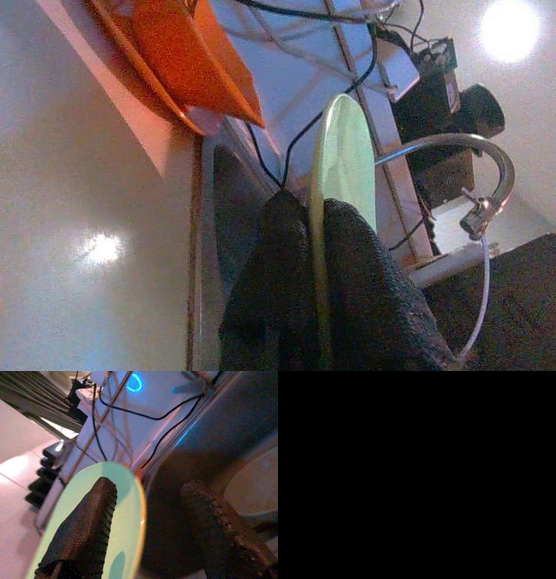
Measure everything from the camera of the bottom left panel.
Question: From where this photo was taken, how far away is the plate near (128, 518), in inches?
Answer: 6.4 inches

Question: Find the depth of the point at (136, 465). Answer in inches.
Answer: 23.1 inches

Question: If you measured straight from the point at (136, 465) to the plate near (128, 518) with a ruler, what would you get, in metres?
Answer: 0.432 metres

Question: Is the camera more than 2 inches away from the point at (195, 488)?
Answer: yep

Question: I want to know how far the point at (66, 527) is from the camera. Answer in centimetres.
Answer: 6.3 centimetres

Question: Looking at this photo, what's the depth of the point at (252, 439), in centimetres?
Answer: 37.6 centimetres

